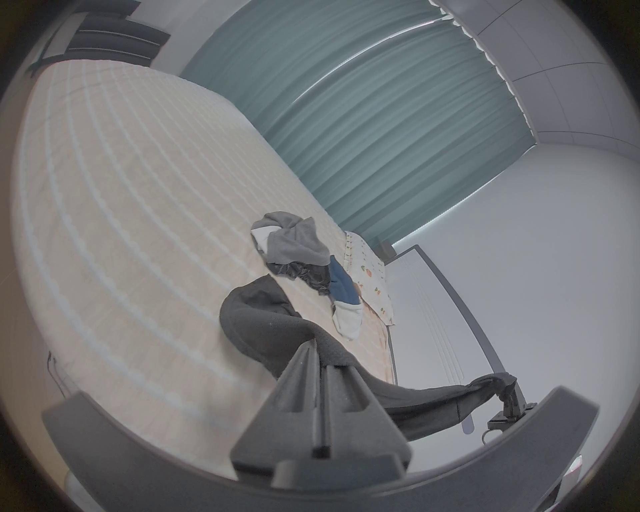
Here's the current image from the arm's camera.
**Depth-wise, the spot at 409,341 or the spot at 404,162: which comes first?**
the spot at 409,341

**depth from camera for the spot at 435,214**
roughly 150.6cm

**How far from the camera would you say the spot at 431,330 is?**
roughly 70.5cm

**What's the camera's distance to the spot at 438,264?**
roughly 102.5cm

